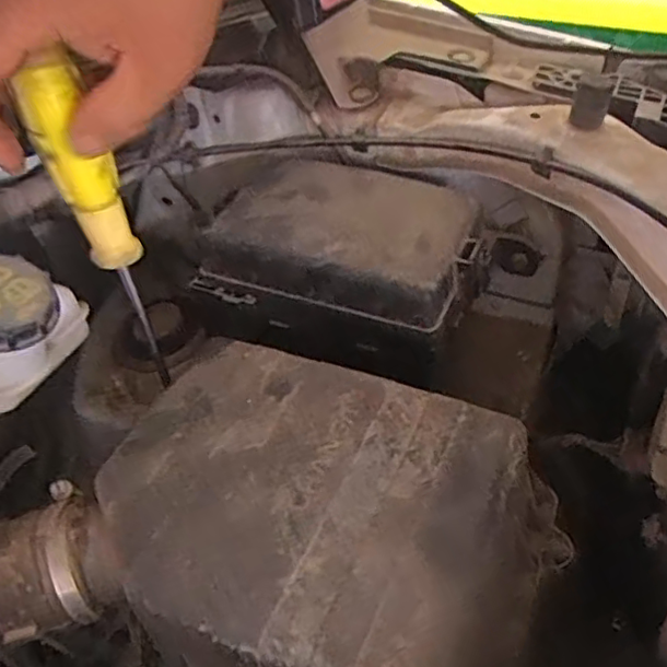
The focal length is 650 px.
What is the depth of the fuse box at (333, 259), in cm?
46.9
